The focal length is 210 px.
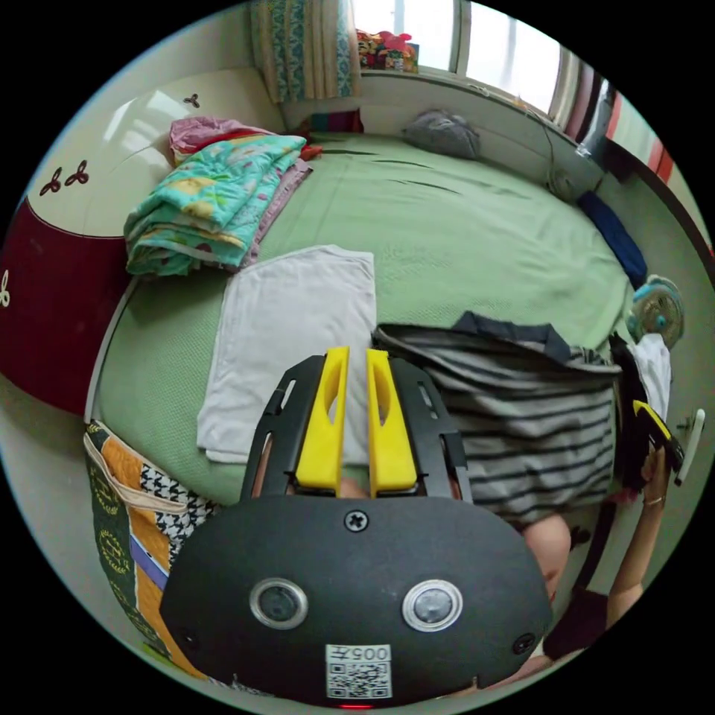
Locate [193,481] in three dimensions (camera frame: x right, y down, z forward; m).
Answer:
(-0.313, 0.224, 0.272)

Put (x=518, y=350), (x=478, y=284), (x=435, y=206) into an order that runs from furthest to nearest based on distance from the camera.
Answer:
(x=435, y=206) → (x=478, y=284) → (x=518, y=350)

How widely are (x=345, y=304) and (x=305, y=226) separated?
30.2 centimetres

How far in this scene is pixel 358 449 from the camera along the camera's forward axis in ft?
0.993

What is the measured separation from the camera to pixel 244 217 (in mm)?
363

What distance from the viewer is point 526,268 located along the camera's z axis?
429 millimetres

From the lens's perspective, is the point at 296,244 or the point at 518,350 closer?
the point at 518,350

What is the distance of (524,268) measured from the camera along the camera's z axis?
1.405 ft

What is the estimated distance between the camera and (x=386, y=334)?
0.329 meters

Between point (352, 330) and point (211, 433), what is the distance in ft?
0.989

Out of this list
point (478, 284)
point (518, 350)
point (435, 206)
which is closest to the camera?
point (518, 350)

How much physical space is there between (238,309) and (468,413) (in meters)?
0.468

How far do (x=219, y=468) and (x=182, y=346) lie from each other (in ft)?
0.869

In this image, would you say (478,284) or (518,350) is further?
(478,284)

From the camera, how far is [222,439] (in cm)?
28.9

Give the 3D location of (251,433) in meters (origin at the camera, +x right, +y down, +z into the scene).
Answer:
(-0.182, 0.119, 0.305)

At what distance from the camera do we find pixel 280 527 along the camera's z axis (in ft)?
0.144

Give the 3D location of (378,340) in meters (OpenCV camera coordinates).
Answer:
(0.027, -0.032, 0.327)

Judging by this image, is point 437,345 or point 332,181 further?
point 332,181

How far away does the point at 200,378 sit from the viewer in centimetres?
32.5

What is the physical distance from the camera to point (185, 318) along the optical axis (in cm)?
37.0

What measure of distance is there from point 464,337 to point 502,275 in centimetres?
24.4

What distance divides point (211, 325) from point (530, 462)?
26.73 inches
